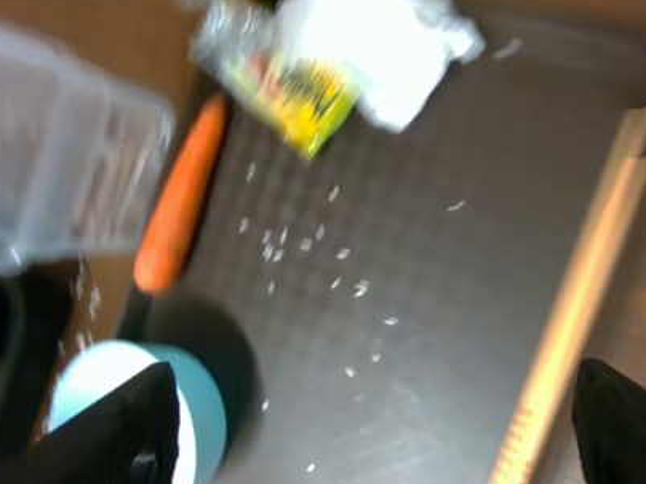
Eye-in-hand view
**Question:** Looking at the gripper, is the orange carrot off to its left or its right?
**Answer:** Left.

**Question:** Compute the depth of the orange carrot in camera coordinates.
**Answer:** 0.345 m.

